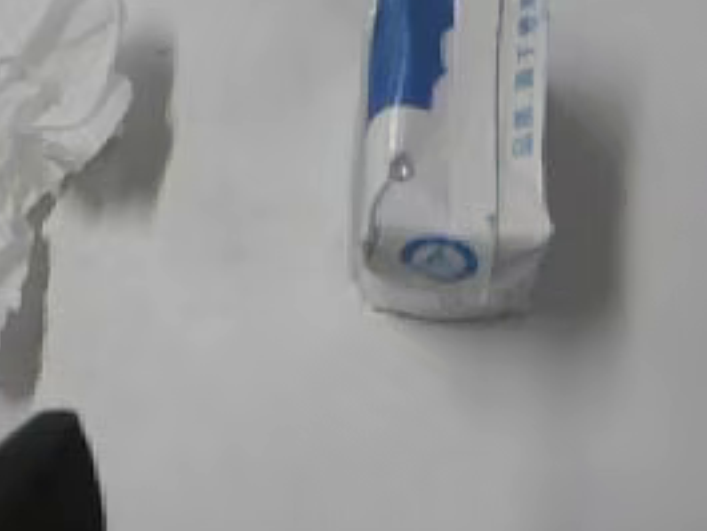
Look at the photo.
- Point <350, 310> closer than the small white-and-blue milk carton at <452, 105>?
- No
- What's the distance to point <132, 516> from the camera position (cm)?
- 31.7 cm
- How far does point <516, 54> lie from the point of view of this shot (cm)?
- 22.8 cm
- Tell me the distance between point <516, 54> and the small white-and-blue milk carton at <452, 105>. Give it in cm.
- 1.5 cm
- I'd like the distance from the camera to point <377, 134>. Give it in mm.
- 223 mm
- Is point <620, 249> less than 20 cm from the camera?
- No
